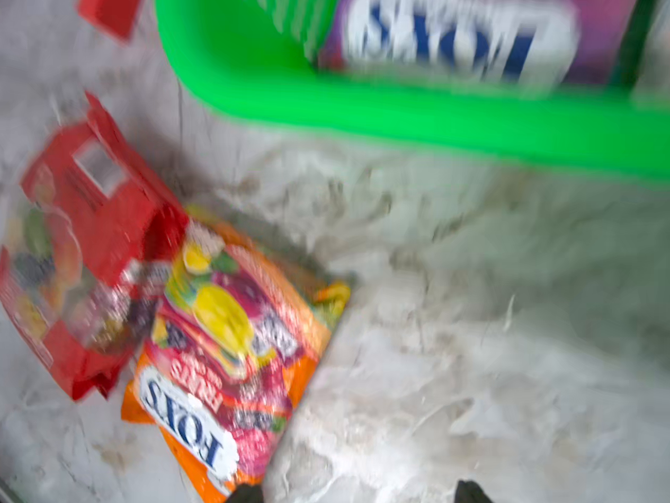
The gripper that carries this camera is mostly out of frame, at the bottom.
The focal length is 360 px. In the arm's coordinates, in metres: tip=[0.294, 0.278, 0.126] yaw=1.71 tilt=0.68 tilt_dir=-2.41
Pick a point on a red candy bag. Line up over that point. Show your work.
Red candy bag: pixel (96, 229)
Going straight down, the gripper lands at: (445, 413)
Offset right in the image ≈ -0.222 m
Offset up in the image ≈ 0.105 m
Image right, in the arm's axes = (cos(yaw), sin(yaw)) = (cos(1.71), sin(1.71)) = (-0.139, 0.990)
Image up, in the arm's axes = (-sin(yaw), cos(yaw)) = (-0.990, -0.139)
Move = offset right × image right + offset up × image up = -0.222 × (-0.139, 0.990) + 0.105 × (-0.990, -0.139) = (-0.073, -0.234) m
Target = tip + move = (0.294, 0.278) + (-0.073, -0.234) = (0.221, 0.044) m
Distance to move = √((-0.073)² + (-0.234)²) = 0.245 m
Lined up before moving (within 0.02 m)? 0.245 ≥ 0.02, so no
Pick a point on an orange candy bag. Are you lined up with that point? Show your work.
Orange candy bag: pixel (247, 315)
Going straight down, the gripper lands at: (445, 413)
Offset right in the image ≈ -0.113 m
Offset up in the image ≈ 0.050 m
Image right, in the arm's axes = (cos(yaw), sin(yaw)) = (cos(1.71), sin(1.71)) = (-0.139, 0.990)
Image up, in the arm's axes = (-sin(yaw), cos(yaw)) = (-0.990, -0.139)
Move = offset right × image right + offset up × image up = -0.113 × (-0.139, 0.990) + 0.050 × (-0.990, -0.139) = (-0.034, -0.119) m
Target = tip + move = (0.294, 0.278) + (-0.034, -0.119) = (0.260, 0.159) m
Distance to move = √((-0.034)² + (-0.119)²) = 0.124 m
Lined up (within 0.02 m)? 0.124 ≥ 0.02, so no
